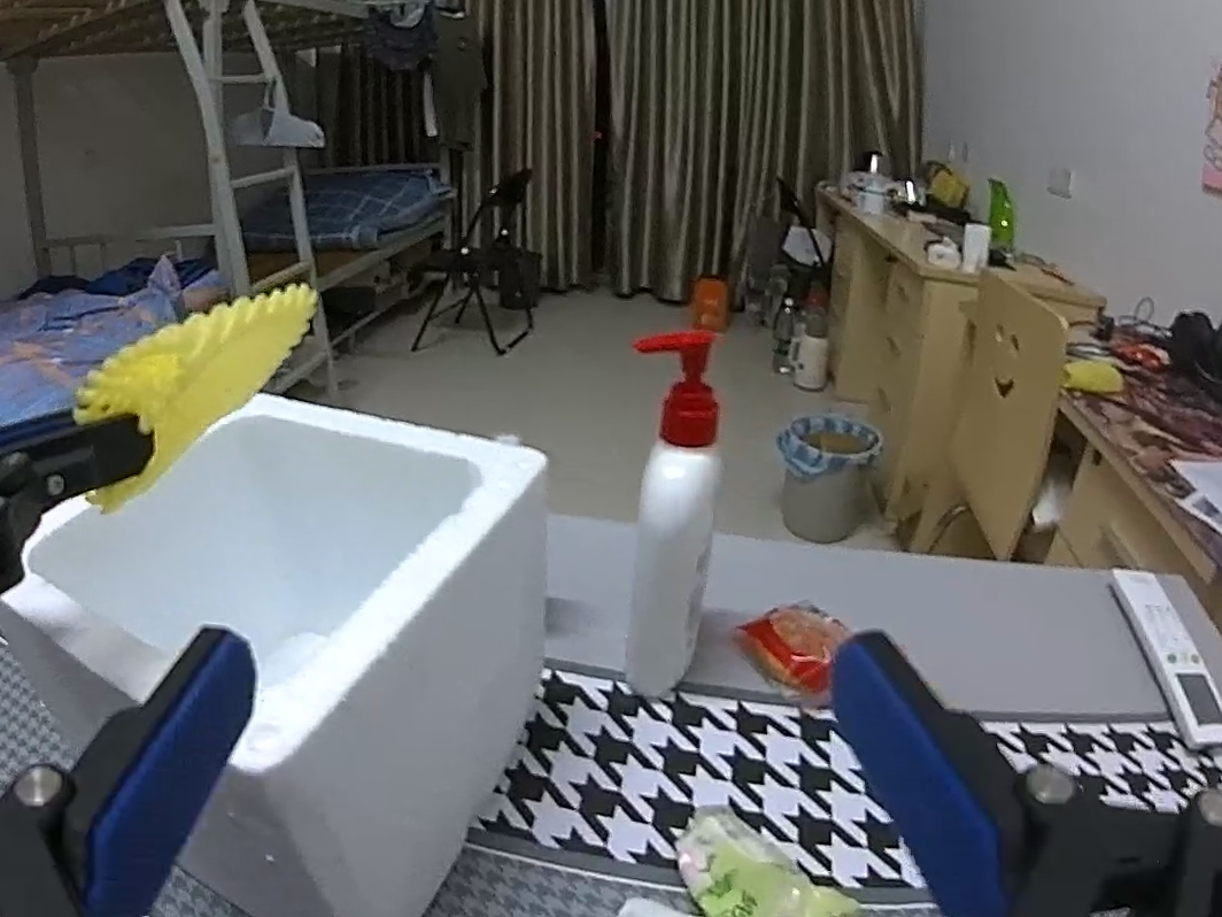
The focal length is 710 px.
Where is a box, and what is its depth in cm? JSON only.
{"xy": [426, 630], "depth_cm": 20.9}
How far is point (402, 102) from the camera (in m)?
3.624
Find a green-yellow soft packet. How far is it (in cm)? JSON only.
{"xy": [759, 894], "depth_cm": 22.8}
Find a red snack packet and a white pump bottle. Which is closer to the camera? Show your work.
Red snack packet: pixel (805, 641), depth: about 37.5 cm
White pump bottle: pixel (679, 538), depth: about 32.6 cm
Compare the depths: 32.6 < 37.5
Answer: white pump bottle
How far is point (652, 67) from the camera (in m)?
3.285
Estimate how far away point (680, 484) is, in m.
0.322
